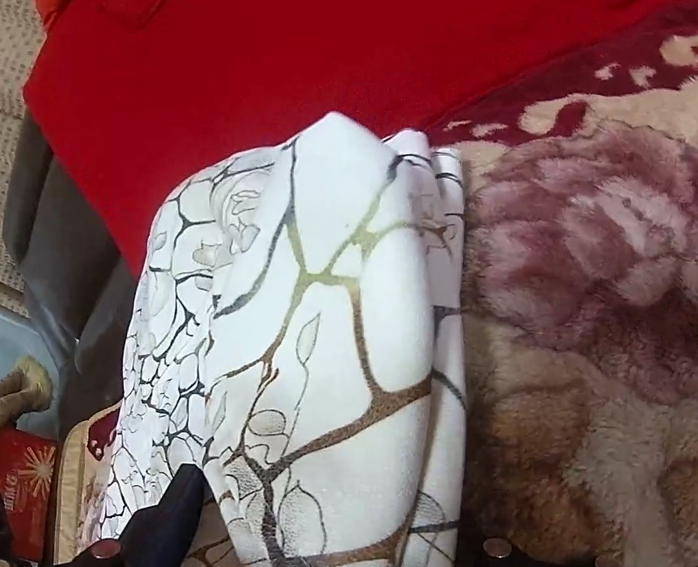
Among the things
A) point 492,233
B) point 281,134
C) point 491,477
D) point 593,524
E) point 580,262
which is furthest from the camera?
point 281,134

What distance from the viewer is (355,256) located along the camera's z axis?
0.311 ft

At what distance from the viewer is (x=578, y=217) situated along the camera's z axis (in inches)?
5.00

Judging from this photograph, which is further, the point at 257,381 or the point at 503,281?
the point at 503,281

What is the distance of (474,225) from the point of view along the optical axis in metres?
0.146

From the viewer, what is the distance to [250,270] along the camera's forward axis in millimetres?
118

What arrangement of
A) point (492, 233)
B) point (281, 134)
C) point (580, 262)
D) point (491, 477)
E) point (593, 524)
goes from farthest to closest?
point (281, 134), point (492, 233), point (580, 262), point (491, 477), point (593, 524)

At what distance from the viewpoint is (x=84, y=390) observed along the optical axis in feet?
2.311

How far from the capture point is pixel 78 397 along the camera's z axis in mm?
698

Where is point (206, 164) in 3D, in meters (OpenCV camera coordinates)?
(-0.135, -0.122, 0.365)

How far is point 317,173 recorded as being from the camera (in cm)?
10.7

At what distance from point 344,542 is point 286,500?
17 millimetres

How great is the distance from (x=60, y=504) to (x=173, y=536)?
0.779 metres

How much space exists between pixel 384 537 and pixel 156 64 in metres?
0.449

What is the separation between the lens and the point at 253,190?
0.465ft

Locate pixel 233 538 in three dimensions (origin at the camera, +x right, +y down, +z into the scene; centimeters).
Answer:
(-2.7, 6.0, 7.7)

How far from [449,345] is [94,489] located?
70.2 cm

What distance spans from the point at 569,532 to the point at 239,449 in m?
0.085

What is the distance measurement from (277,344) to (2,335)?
1.263 meters

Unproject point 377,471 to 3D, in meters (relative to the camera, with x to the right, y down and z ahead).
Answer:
(0.007, 0.038, 0.074)

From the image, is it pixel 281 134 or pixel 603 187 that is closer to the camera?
pixel 603 187

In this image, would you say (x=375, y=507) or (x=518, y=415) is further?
(x=518, y=415)

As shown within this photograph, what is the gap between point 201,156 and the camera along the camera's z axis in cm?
36.4
